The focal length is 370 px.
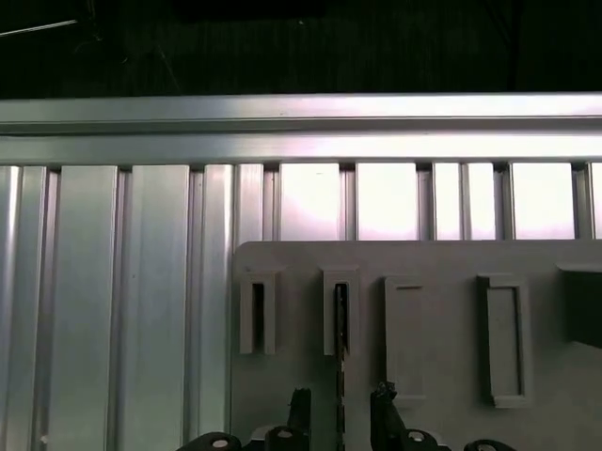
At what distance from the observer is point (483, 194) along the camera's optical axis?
0.19m

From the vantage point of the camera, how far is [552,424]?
0.18m

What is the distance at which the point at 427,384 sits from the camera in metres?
0.18

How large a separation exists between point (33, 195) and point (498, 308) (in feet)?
0.78

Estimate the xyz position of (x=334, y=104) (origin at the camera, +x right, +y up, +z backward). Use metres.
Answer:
(0.018, 0.065, -0.191)

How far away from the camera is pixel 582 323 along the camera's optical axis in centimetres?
16.8

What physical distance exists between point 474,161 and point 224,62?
0.95 metres

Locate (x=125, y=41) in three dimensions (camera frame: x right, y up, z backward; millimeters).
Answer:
(-473, 514, -1003)

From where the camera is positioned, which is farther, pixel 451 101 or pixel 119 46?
pixel 119 46

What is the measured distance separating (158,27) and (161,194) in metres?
1.02

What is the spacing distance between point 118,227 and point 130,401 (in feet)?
0.29

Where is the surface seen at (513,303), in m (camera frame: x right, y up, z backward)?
(0.099, -0.034, -0.172)

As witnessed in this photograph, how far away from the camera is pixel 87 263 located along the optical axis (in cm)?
19.0

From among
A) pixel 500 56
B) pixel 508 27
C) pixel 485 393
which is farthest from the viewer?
pixel 500 56

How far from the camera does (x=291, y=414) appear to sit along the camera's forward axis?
131 millimetres

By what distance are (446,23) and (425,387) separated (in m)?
1.08

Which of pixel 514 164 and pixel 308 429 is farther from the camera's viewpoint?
pixel 514 164

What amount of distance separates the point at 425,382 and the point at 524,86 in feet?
3.51

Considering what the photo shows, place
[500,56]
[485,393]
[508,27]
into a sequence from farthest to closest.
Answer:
1. [500,56]
2. [508,27]
3. [485,393]

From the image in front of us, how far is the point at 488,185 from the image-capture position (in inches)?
7.50

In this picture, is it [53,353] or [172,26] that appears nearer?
[53,353]

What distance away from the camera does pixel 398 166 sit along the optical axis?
191 millimetres

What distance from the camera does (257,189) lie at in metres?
0.19
